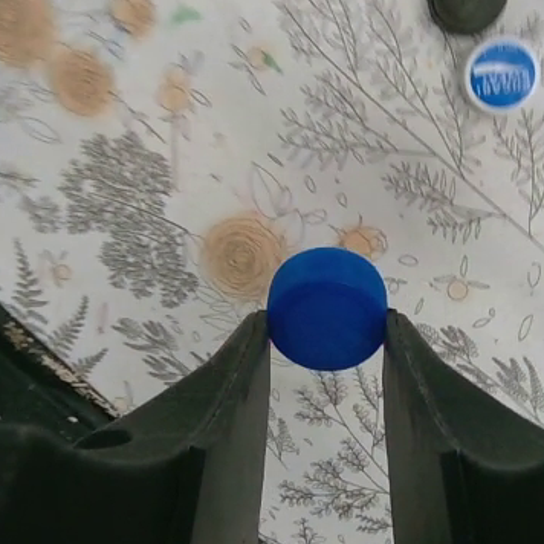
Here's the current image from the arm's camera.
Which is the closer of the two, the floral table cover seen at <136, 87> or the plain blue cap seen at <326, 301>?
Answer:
plain blue cap
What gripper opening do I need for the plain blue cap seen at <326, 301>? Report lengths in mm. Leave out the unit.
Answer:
28
